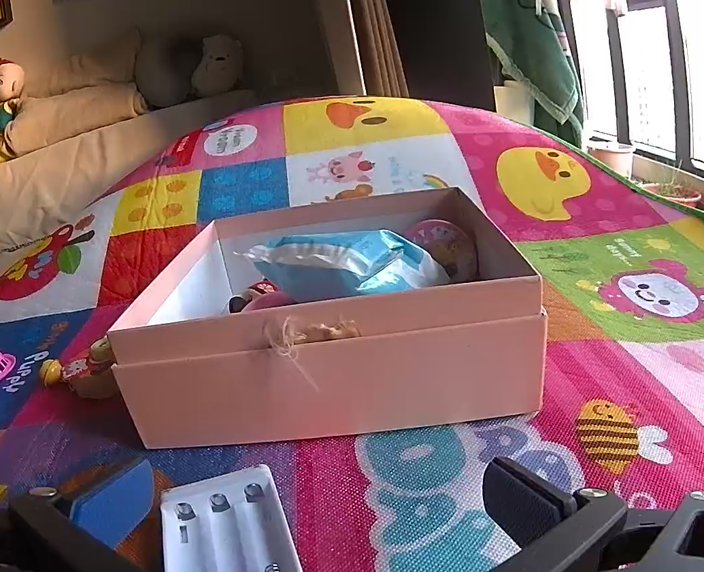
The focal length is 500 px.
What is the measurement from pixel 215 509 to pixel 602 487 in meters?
0.16

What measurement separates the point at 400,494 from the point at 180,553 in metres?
0.09

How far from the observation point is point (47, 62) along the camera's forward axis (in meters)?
1.33

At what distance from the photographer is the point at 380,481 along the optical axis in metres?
0.20

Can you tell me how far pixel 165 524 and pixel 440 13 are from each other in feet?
3.84

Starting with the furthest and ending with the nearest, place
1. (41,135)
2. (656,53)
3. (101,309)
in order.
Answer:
(656,53), (41,135), (101,309)

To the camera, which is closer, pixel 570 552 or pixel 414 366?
pixel 570 552

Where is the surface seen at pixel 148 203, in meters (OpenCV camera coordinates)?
(-0.227, -0.097, 0.537)

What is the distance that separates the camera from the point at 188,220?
519mm

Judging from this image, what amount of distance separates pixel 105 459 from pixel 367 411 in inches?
5.53

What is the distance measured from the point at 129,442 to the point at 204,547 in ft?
0.35

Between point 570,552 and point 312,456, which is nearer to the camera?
point 570,552

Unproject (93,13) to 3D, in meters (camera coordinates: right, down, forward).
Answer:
(-0.790, -0.893, 1.294)

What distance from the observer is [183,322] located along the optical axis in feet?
0.69

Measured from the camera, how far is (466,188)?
534mm

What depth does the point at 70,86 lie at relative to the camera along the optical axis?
50.16 inches

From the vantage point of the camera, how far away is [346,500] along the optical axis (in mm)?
193

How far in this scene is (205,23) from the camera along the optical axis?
1.32 m

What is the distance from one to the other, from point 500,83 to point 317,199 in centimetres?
117.3

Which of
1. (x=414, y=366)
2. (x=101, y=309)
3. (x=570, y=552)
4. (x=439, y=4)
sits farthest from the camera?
(x=439, y=4)

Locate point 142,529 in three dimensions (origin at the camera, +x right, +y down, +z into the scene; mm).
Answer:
(-89, 103, 185)

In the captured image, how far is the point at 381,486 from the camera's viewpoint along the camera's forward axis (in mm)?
198
